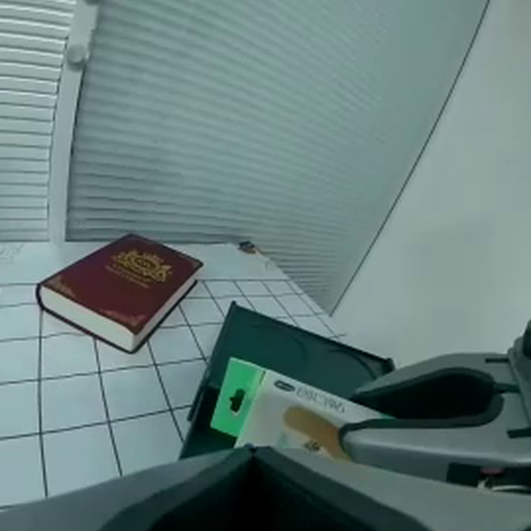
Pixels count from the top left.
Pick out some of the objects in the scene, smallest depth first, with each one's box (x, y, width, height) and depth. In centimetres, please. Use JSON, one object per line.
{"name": "black box", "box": [181, 303, 214, 155], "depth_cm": 36.2}
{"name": "dark red book", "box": [37, 234, 166, 118], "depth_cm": 37.6}

